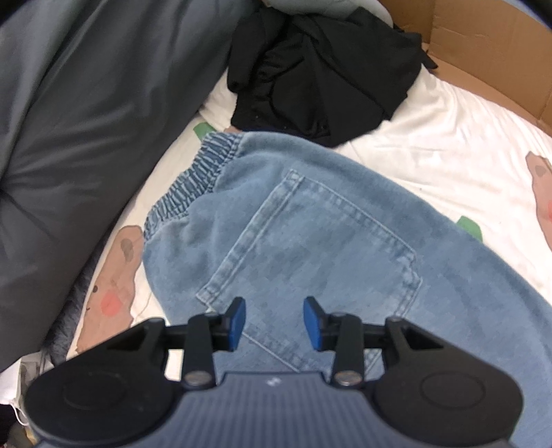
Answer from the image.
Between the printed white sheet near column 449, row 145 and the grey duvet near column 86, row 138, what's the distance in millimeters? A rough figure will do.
458 mm
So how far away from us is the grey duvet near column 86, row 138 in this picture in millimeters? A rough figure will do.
232 mm
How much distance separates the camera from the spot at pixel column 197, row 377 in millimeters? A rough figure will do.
60 mm
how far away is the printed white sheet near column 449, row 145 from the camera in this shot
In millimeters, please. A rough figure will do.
260 mm
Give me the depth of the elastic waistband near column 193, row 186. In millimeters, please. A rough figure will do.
251 mm
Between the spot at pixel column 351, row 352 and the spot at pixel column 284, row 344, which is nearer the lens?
The spot at pixel column 351, row 352
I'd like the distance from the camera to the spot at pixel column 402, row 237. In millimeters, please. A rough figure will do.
213 mm
